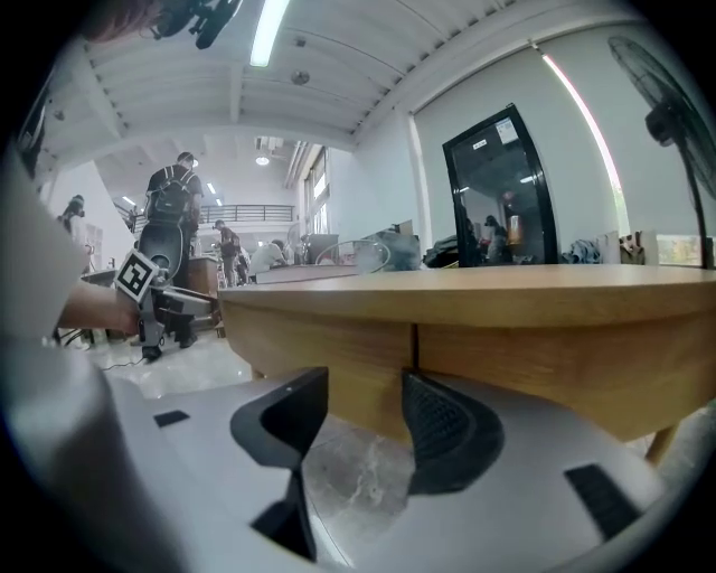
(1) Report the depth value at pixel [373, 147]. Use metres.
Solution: 2.193m
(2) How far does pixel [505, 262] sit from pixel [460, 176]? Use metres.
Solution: 0.411m
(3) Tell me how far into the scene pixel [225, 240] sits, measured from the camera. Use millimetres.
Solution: 2928mm
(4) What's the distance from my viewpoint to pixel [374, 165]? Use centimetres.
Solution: 222.4cm
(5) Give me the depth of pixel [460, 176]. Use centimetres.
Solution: 59.6cm
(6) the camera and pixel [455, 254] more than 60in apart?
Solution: No
